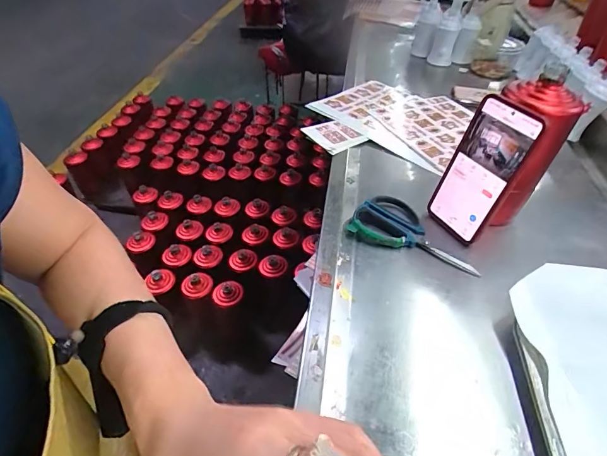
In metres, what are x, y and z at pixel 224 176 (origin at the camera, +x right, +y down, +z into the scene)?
(-0.276, -0.179, 1.316)

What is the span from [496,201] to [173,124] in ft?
4.560

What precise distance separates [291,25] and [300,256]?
0.959 meters

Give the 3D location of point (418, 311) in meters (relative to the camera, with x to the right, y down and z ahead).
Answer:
(0.123, 0.089, 0.405)

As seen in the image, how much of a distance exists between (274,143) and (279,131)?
0.121m

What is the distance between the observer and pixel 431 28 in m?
0.972

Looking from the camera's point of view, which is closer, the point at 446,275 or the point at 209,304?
the point at 446,275

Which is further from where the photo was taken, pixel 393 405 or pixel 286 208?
pixel 286 208

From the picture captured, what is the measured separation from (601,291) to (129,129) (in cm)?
162.0

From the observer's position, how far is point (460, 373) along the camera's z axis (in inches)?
14.12

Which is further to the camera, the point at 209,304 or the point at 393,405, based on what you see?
the point at 209,304

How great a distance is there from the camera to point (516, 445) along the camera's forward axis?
31.7cm

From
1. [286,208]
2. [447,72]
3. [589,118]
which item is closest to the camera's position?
[589,118]

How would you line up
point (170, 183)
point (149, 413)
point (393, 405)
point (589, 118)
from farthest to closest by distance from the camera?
point (170, 183)
point (589, 118)
point (393, 405)
point (149, 413)

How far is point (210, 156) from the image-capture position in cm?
139.7

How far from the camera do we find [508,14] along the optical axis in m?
0.998

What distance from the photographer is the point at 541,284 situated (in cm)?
39.3

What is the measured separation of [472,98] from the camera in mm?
833

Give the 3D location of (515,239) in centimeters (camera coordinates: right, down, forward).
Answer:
(27.5, 1.4, 49.0)

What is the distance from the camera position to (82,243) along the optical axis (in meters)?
0.311

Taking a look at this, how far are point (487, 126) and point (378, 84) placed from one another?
44.5cm

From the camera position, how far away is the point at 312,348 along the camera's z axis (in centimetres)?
36.6

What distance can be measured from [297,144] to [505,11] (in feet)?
2.472
